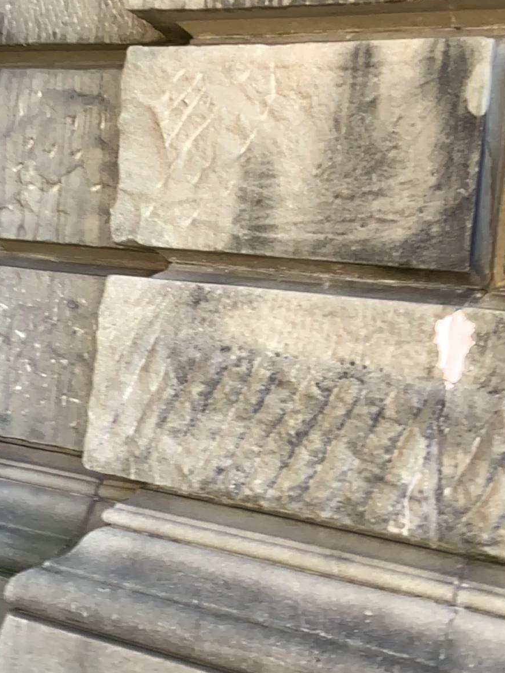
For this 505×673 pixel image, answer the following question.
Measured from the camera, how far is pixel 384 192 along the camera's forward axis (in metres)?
1.77

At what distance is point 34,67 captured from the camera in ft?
7.99

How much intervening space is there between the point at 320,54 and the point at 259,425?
0.76m

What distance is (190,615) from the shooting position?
6.06 feet

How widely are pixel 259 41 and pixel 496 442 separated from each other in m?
0.99

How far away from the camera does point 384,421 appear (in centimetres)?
177

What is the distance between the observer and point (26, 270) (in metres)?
2.35

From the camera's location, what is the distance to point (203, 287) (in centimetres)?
199

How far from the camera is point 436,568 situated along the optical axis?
5.92 feet

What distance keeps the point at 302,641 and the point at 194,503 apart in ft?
1.39

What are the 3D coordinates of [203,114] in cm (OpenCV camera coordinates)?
(-10, -47, 194)

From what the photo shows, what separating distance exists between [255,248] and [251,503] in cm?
53

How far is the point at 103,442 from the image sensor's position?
1.99 m

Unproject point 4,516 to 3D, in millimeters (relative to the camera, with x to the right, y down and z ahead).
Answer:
(-628, 456, 2325)

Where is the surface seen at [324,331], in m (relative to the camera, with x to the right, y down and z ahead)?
(0.14, -0.01, 1.83)

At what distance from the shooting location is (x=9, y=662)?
1963 millimetres

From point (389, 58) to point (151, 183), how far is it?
57cm
